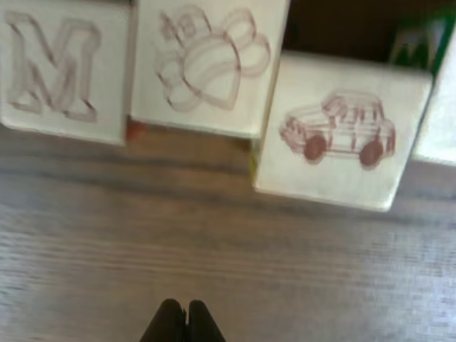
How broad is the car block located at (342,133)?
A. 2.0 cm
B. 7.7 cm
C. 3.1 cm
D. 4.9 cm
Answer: C. 3.1 cm
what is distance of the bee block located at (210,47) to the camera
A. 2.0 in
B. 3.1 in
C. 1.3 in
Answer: B. 3.1 in
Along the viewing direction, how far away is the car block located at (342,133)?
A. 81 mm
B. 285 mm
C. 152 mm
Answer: A. 81 mm
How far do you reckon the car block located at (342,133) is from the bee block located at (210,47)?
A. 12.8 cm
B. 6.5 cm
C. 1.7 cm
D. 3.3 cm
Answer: D. 3.3 cm
